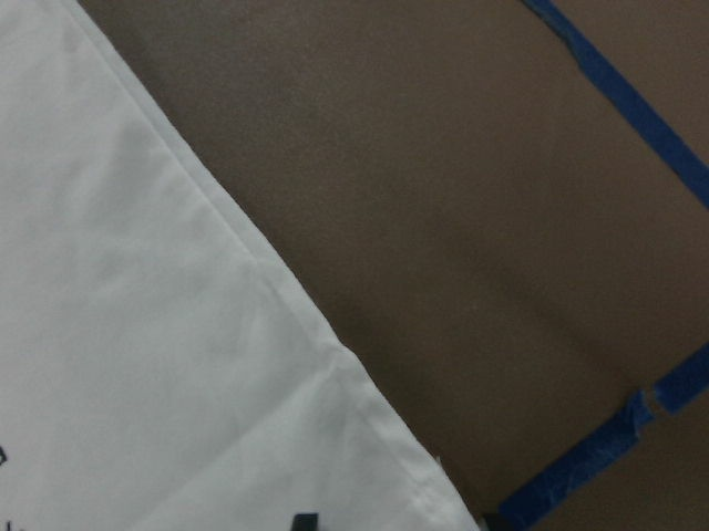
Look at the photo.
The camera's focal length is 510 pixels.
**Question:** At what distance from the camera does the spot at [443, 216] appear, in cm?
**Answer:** 17.3

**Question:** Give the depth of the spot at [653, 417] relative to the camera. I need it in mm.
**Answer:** 156

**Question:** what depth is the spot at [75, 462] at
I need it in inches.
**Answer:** 6.2

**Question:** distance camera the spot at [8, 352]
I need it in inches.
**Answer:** 6.5

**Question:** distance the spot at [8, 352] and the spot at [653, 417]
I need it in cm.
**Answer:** 20.5

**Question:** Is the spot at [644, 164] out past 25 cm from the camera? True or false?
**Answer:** False.

